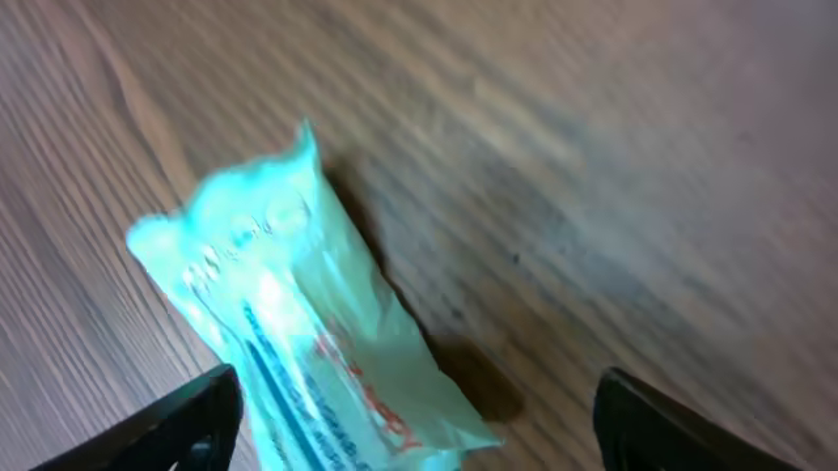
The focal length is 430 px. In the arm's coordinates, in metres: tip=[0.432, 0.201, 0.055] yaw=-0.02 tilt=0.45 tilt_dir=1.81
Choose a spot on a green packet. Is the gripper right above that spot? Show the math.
Green packet: pixel (257, 262)
Where the gripper would land: (436, 331)
Error right in the picture ~ -0.052 m
Error up in the picture ~ 0.026 m
Picture right, in the arm's axes = (cos(yaw), sin(yaw)) = (cos(-0.02), sin(-0.02)) = (1.000, -0.020)
Picture up, in the arm's axes = (-sin(yaw), cos(yaw)) = (0.020, 1.000)
Move = error right * picture right + error up * picture up = -0.052 * (1.000, -0.020) + 0.026 * (0.020, 1.000) = (-0.051, 0.027) m
Goal = tip + move = (0.432, 0.201) + (-0.051, 0.027) = (0.381, 0.228) m
Length of the move = sqrt((-0.051)**2 + 0.027**2) = 0.058 m
Lined up (within 0.02 m)? 0.058 >= 0.02, so no
